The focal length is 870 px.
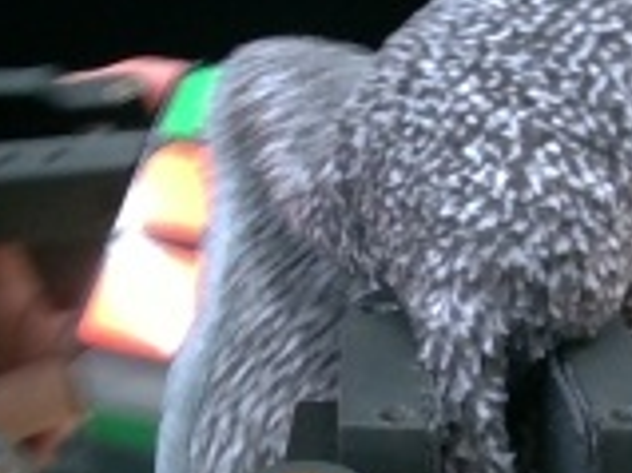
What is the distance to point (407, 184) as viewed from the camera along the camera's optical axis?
92 millimetres

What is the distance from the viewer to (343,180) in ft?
0.324

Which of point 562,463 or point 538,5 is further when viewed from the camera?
point 538,5

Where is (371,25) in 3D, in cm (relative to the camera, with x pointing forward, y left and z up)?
(134.1, -8.9, 31.8)

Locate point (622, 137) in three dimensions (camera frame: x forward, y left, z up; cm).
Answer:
(8.8, -3.2, 1.0)

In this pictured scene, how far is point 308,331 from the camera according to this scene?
4.01 inches

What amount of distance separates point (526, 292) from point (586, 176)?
14 millimetres

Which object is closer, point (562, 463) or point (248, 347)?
point (562, 463)

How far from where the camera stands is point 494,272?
0.084 meters

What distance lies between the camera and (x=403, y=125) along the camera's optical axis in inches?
3.76

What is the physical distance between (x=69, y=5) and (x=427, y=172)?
104.5cm

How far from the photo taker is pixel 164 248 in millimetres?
153

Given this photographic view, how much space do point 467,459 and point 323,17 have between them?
4.108 ft

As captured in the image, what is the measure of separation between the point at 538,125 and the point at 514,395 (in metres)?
0.028

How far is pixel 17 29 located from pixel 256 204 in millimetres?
996

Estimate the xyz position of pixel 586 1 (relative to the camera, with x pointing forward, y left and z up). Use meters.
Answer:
(0.096, -0.030, 0.026)

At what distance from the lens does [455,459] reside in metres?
0.081

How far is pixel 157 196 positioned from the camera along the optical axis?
0.161 metres

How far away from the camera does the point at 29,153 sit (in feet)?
0.591

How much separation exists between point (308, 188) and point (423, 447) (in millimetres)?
43
